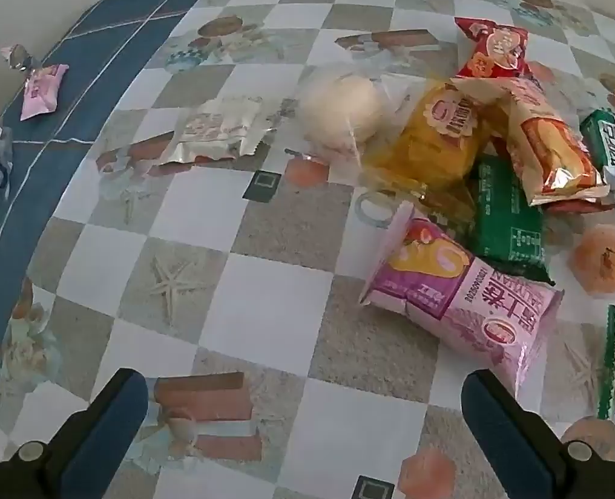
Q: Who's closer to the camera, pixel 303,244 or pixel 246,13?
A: pixel 303,244
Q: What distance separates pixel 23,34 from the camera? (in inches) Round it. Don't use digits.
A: twenty-three inches
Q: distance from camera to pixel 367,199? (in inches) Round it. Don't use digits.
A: nine inches
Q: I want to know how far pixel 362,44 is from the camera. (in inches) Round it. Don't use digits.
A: twelve inches
